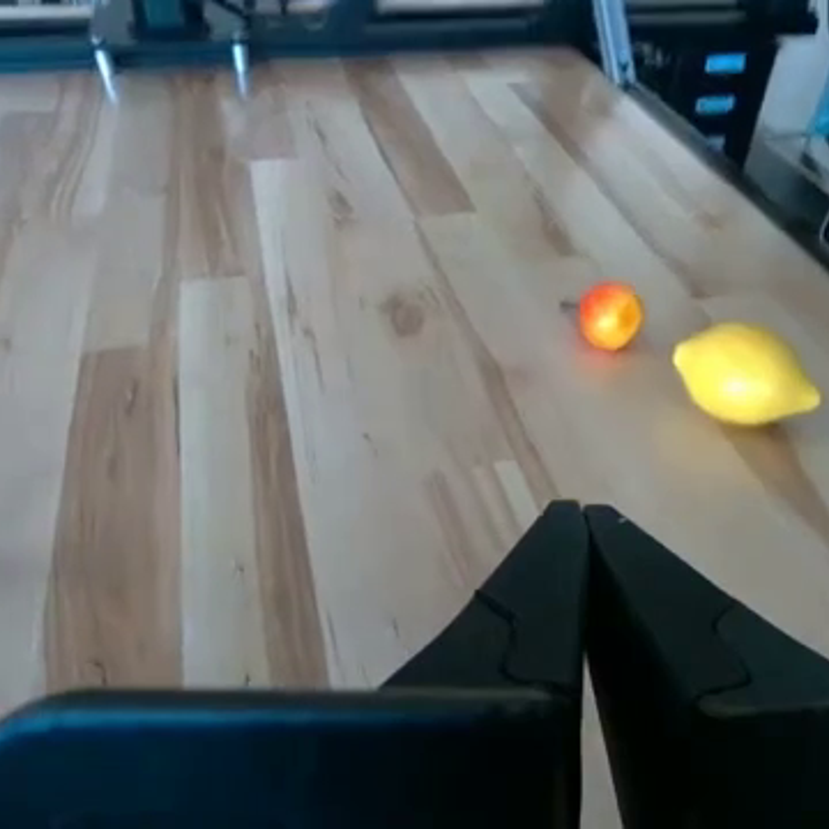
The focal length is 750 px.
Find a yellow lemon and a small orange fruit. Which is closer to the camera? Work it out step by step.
Yellow lemon: at (749, 388), depth ≈ 31.7 cm
Small orange fruit: at (611, 312), depth ≈ 36.0 cm
Comparison: 31.7 < 36.0
Closer to the camera: yellow lemon
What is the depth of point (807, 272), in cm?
44.1
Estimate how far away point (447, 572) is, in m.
0.273
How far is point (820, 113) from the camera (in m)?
2.794
